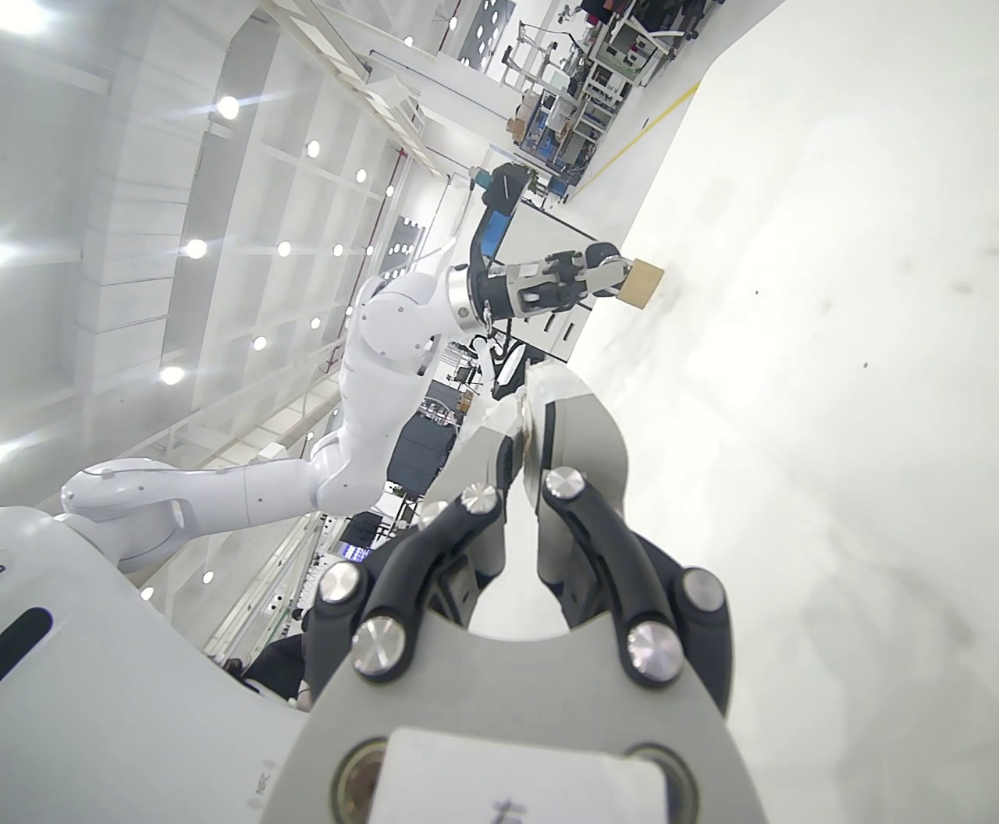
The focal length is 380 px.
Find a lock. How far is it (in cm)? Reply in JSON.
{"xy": [646, 285], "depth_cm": 39.7}
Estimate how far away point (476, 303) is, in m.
0.39
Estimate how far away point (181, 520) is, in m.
0.46
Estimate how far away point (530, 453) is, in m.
0.11
